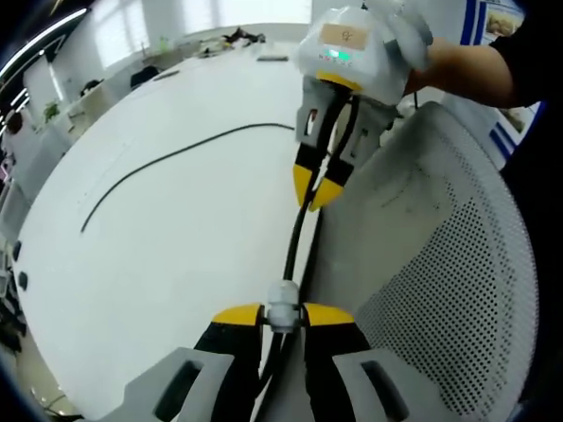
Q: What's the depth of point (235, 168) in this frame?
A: Somewhere near 37.0 centimetres.
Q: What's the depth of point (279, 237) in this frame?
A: Somewhere near 29.1 centimetres.
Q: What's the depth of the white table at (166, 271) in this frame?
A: Somewhere near 25.7 centimetres.
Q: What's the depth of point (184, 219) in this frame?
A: Somewhere near 30.8 centimetres.
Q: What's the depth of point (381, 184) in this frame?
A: Somewhere near 22.9 centimetres.
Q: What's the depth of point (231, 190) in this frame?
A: Somewhere near 34.0 centimetres.
